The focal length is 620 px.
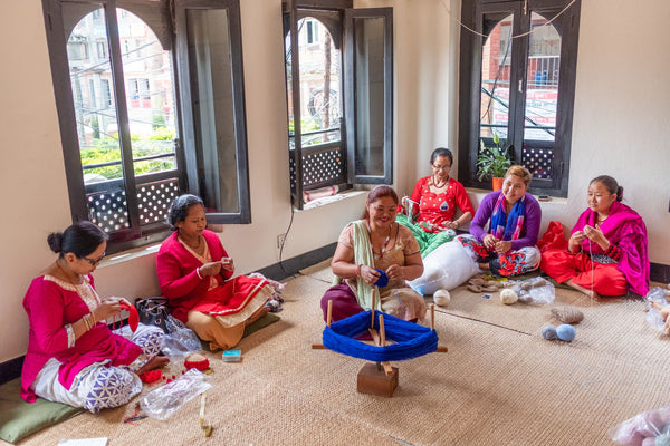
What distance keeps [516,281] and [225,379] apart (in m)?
2.37

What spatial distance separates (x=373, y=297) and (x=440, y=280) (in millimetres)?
1503

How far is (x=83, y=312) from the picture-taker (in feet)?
10.1

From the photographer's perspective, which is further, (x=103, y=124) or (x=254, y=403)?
(x=103, y=124)

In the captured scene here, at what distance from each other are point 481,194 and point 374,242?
2171 mm

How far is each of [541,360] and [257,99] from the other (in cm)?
259

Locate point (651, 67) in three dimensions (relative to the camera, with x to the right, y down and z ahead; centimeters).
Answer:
(228, -112, 444)

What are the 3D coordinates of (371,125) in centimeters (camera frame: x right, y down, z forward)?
(32, -86, 543)

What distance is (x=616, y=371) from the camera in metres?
3.30

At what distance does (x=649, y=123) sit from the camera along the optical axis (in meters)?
4.52

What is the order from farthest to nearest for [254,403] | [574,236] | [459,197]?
[459,197], [574,236], [254,403]

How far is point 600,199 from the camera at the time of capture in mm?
4383

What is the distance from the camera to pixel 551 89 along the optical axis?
16.4ft

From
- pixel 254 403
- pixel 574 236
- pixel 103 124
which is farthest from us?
pixel 574 236

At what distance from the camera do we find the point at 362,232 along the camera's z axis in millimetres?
3537

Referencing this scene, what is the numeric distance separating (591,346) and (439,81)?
2788 mm

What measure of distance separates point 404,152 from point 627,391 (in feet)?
10.2

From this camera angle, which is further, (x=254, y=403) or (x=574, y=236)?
(x=574, y=236)

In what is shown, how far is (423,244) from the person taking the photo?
4.99 metres

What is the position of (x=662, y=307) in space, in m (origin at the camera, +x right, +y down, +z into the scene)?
(2.09, 0.54, 3.93)

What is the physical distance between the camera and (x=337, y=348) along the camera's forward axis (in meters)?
2.97

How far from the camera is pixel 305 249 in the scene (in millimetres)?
5062

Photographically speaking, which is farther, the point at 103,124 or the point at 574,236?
the point at 574,236
